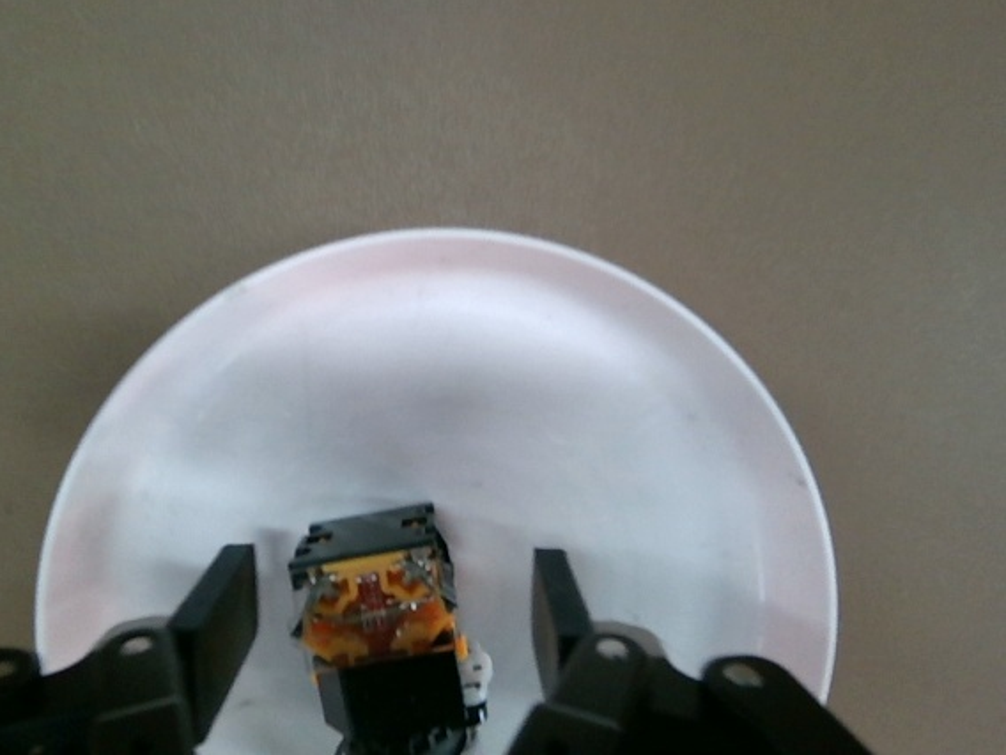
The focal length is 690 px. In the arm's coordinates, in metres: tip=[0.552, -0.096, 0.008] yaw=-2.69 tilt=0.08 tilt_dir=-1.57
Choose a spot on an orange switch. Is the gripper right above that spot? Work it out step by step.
Orange switch: at (385, 615)
Going straight down, the gripper lands at: (398, 582)
Error right in the picture ≈ -0.003 m
Error up in the picture ≈ -0.001 m
Picture right, in the arm's axes = (cos(yaw), sin(yaw)) = (cos(-2.69), sin(-2.69)) = (-0.900, -0.436)
Picture up, in the arm's axes = (-sin(yaw), cos(yaw)) = (0.436, -0.900)
Move = error right × picture right + error up × picture up = -0.003 × (-0.900, -0.436) + (-0.001) × (0.436, -0.900) = (0.002, 0.002) m
Target = tip + move = (0.552, -0.096) + (0.002, 0.002) = (0.554, -0.094) m
Distance to move = √(0.002² + 0.002²) = 0.003 m
Lined up (within 0.02 m)? 0.003 < 0.02, so yes
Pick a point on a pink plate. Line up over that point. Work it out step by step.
Pink plate: at (615, 385)
Going straight down, the gripper lands at: (398, 582)
Error right in the picture ≈ 0.053 m
Error up in the picture ≈ 0.045 m
Picture right, in the arm's axes = (cos(yaw), sin(yaw)) = (cos(-2.69), sin(-2.69)) = (-0.900, -0.436)
Picture up, in the arm's axes = (-sin(yaw), cos(yaw)) = (0.436, -0.900)
Move = error right × picture right + error up × picture up = 0.053 × (-0.900, -0.436) + 0.045 × (0.436, -0.900) = (-0.028, -0.064) m
Target = tip + move = (0.552, -0.096) + (-0.028, -0.064) = (0.524, -0.160) m
Distance to move = √((-0.028)² + (-0.064)²) = 0.070 m
Lined up to begin with (within 0.02 m)? 0.070 ≥ 0.02, so no
